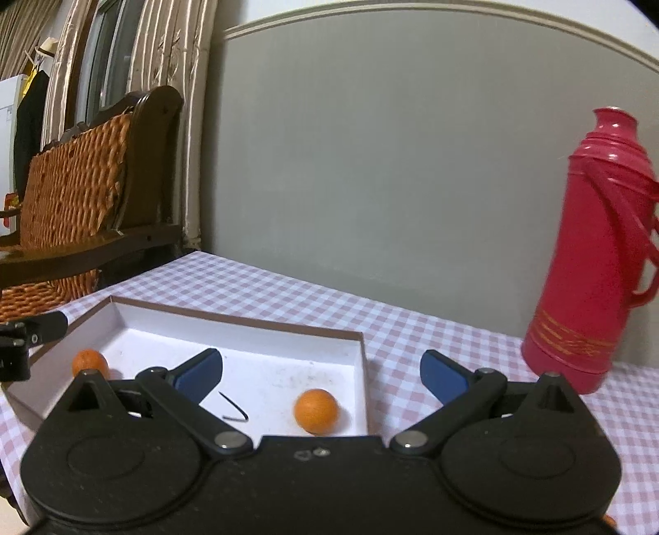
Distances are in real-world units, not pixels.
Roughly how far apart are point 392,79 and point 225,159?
40.4 centimetres

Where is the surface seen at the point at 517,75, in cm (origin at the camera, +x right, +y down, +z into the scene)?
(30.8, -32.2, 32.9)

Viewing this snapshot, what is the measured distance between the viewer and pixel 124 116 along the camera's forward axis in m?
0.543

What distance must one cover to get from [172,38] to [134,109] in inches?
9.50

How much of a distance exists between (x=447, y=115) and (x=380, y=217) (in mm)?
213

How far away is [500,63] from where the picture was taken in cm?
33.5

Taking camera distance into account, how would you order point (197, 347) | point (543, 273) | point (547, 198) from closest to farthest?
point (197, 347) → point (547, 198) → point (543, 273)

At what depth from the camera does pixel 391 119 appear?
45.4 cm

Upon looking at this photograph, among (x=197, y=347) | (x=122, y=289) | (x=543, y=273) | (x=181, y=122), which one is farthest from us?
(x=181, y=122)

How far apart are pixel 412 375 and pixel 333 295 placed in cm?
22.2

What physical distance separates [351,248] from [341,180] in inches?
4.94

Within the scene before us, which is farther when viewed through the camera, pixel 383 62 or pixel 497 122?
pixel 383 62

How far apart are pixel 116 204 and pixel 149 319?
0.383 metres

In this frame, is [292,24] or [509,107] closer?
[509,107]

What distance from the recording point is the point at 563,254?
0.298 m

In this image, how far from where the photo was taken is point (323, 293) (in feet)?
1.727

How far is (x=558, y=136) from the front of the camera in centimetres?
32.9

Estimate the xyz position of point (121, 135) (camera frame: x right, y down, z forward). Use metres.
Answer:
(-0.460, -0.330, 0.538)

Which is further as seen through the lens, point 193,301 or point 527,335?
point 193,301

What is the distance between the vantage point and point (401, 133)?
17.89 inches

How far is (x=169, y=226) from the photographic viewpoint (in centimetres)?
62.4

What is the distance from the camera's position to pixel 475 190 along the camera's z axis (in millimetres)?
425

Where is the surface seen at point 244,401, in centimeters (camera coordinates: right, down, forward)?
(-7.4, 11.6, 27.1)
